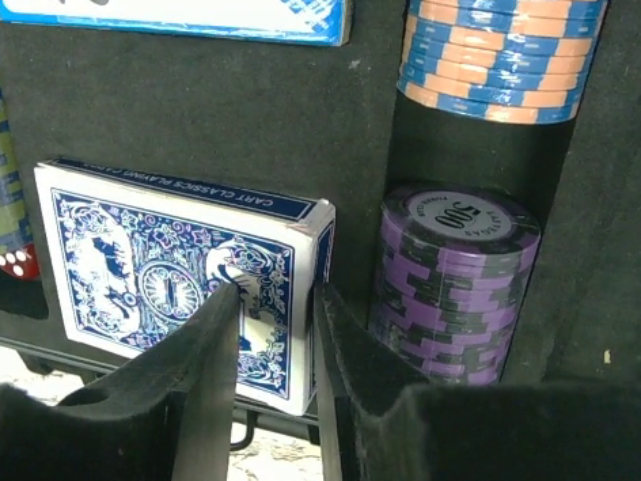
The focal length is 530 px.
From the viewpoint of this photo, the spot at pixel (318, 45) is 12 centimeters away.
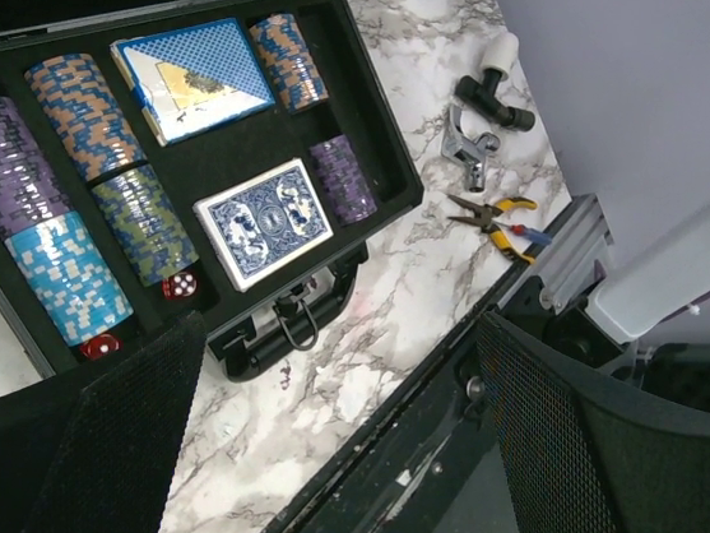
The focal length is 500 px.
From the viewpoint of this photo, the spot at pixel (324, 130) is 42 centimeters away.
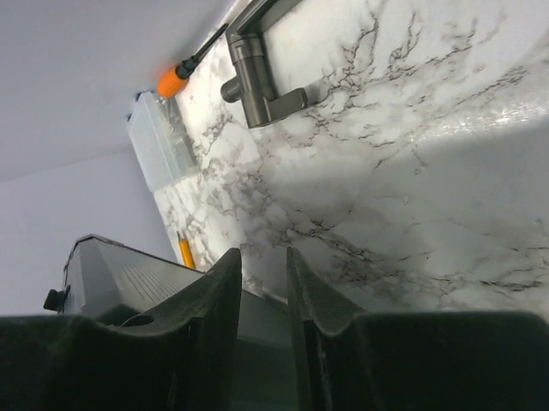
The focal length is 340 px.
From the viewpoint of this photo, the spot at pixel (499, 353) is 3 centimeters away.
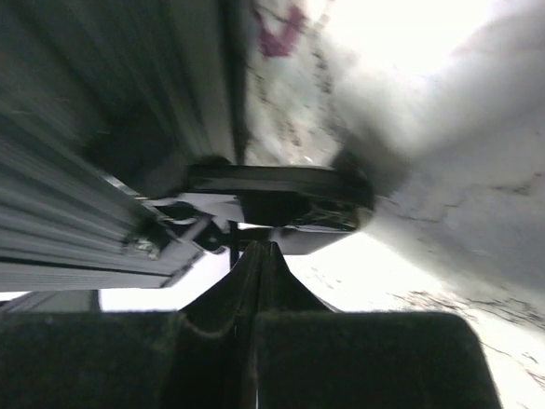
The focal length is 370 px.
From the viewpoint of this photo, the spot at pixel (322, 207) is 9 centimeters away.
